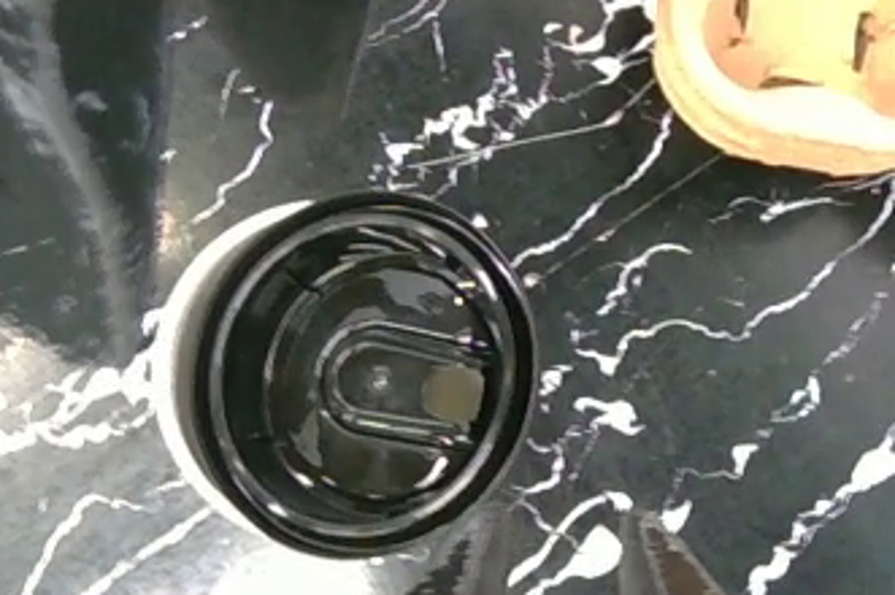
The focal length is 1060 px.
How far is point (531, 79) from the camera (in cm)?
37.6
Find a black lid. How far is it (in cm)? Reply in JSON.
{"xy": [363, 396], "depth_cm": 26.9}
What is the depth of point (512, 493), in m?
0.36
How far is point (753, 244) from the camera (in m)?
0.38
